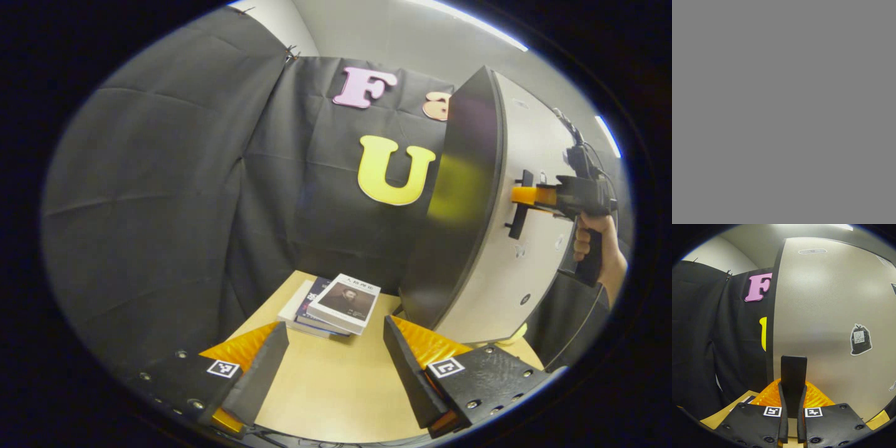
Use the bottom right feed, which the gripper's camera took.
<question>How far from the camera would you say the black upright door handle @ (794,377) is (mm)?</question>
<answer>105mm, roughly.</answer>
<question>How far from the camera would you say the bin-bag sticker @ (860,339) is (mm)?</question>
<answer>114mm, roughly.</answer>
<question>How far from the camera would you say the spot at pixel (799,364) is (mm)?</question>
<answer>103mm, roughly.</answer>
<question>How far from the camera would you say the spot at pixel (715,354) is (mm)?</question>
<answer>827mm, roughly.</answer>
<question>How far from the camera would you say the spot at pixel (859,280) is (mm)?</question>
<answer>108mm, roughly.</answer>
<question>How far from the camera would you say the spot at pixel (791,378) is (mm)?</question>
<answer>105mm, roughly.</answer>
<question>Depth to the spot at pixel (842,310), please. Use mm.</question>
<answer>118mm.</answer>
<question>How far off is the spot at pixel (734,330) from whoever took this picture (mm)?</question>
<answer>Its depth is about 851mm.</answer>
